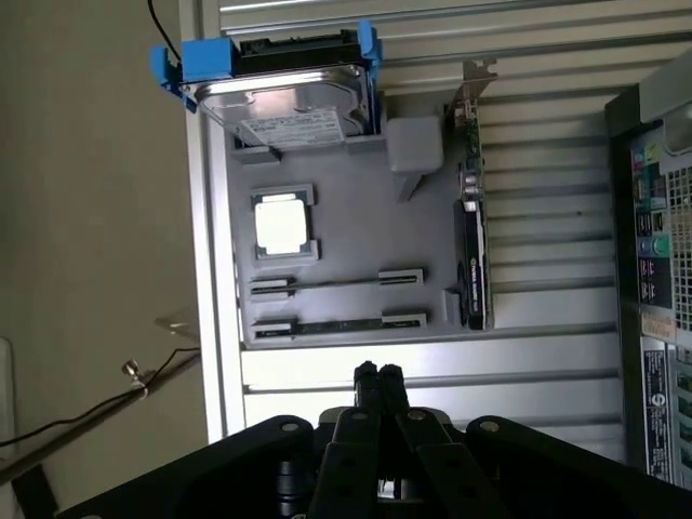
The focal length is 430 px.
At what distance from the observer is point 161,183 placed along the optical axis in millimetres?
1251

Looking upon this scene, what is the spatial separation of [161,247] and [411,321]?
1095 millimetres

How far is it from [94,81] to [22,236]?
526 millimetres

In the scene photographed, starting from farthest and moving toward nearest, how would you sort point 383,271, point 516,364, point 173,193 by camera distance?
point 173,193 → point 516,364 → point 383,271

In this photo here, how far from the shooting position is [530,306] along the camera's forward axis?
0.362 m

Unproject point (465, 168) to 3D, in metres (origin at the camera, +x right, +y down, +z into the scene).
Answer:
(0.083, -0.066, 0.292)

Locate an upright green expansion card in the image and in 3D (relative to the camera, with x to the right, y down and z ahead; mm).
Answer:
[473, 238], at (85, -17, 282)

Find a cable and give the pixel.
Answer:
(97, 407)

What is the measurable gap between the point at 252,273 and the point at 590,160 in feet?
0.983

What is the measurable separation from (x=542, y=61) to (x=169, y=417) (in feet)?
4.316

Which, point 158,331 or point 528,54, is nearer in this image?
point 528,54

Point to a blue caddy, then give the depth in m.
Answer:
(208, 60), 0.215 m

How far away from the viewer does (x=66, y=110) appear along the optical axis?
1280mm

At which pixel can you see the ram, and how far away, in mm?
(337, 325), 359 mm

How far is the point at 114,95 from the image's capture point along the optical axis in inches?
49.73

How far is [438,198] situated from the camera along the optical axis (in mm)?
351

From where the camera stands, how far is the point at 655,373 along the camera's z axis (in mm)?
335

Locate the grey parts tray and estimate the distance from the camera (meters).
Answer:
[347, 250], 0.360 meters

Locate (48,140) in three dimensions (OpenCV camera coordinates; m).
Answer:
(-0.910, -0.381, 1.288)

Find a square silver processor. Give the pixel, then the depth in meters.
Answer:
(280, 225), 0.352 meters

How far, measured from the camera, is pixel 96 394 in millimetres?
1288

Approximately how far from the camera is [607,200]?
1.150 ft

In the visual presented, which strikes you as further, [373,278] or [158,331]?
[158,331]
